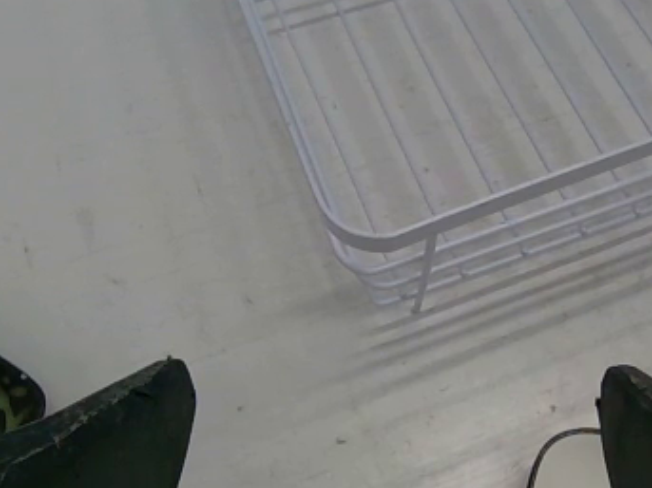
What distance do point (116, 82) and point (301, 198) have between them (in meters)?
0.128

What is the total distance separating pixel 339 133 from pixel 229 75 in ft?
0.241

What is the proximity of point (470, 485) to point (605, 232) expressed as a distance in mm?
143

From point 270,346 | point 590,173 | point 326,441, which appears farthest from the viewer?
point 270,346

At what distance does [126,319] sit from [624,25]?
1.037ft

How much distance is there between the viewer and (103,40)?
445 mm

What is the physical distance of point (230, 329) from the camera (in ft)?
1.151

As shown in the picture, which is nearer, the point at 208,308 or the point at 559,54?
the point at 208,308

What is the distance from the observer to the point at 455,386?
1.073 ft

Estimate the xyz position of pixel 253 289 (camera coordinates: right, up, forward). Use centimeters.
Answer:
(-3.3, -2.2, 36.0)

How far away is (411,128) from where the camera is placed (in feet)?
1.305

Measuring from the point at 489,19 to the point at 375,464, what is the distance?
263 mm

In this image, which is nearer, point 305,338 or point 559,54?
point 305,338

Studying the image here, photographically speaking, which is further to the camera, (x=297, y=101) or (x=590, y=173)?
(x=297, y=101)

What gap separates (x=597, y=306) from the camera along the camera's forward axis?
1.113 ft

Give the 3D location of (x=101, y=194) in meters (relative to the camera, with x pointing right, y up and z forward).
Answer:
(-0.111, 0.024, 0.394)

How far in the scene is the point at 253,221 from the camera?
37.9cm

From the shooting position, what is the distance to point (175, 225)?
15.01 inches

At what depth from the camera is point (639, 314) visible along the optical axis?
33.5cm

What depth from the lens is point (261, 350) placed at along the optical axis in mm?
344

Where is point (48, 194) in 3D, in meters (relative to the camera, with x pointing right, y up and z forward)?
(-0.138, 0.024, 0.397)

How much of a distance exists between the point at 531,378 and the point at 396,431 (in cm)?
6.6

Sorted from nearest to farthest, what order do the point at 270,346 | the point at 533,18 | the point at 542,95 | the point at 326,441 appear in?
the point at 326,441 → the point at 270,346 → the point at 542,95 → the point at 533,18
